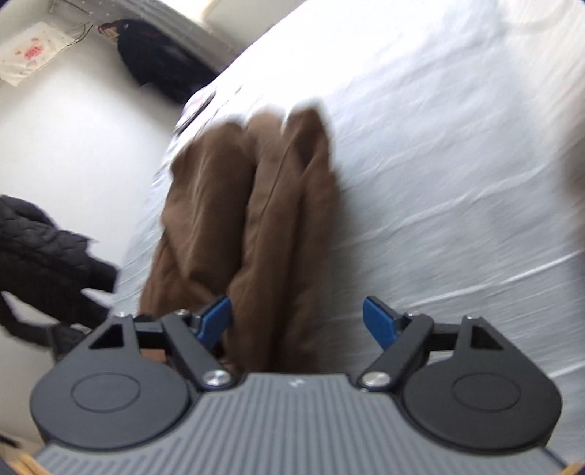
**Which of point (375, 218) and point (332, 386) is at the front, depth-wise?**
point (332, 386)

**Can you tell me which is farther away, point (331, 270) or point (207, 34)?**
point (207, 34)

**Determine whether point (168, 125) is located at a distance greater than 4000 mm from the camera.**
no

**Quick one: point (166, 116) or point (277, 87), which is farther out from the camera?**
point (166, 116)

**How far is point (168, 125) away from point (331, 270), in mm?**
2369 mm

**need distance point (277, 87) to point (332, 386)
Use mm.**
663 mm

